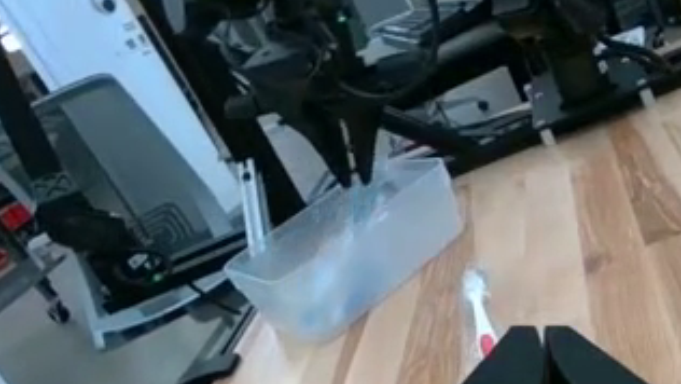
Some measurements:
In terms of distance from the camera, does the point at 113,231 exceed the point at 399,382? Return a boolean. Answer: true
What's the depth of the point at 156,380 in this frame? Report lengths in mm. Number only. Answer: 2794
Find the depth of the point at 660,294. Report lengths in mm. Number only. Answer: 379
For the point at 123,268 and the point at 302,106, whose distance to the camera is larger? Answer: point at 123,268
